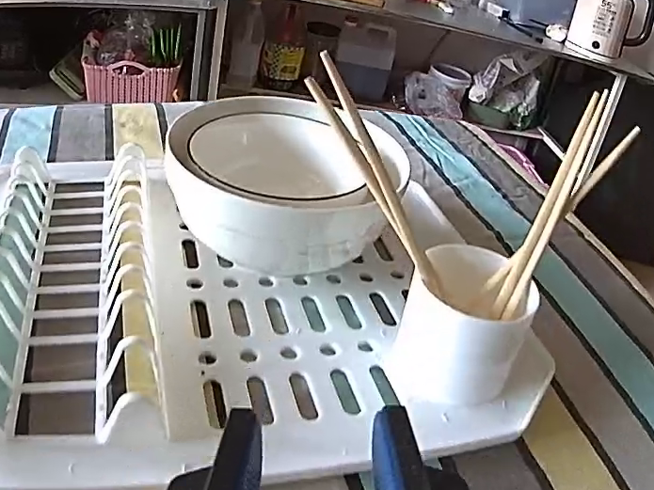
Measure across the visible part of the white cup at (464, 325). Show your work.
Physical size ≈ 9.0 cm
Edges: (438, 404), (490, 251)
Apparent size = √((490 − 438)² + (404 − 251)²) = 162 px
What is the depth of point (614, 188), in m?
1.779
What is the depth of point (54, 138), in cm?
47.6
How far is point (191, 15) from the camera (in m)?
1.176
